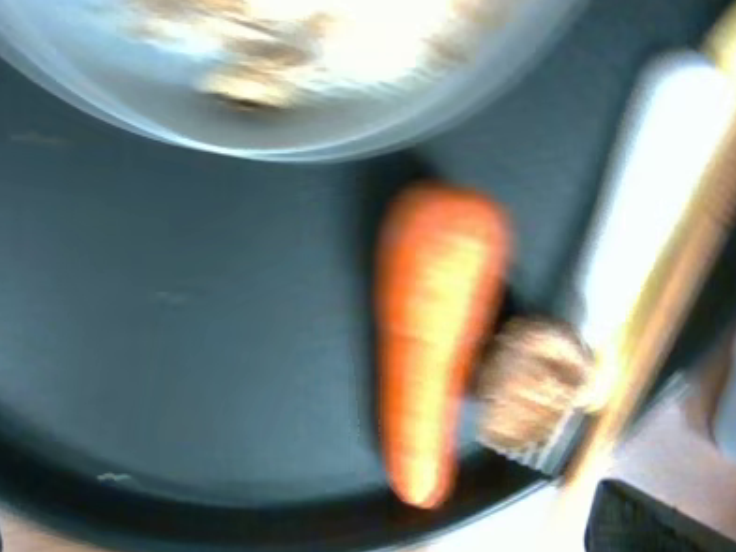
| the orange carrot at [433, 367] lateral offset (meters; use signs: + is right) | +0.048 |
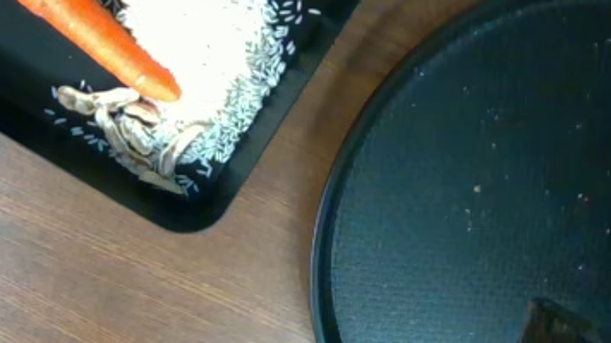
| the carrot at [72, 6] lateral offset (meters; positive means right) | -0.097 |
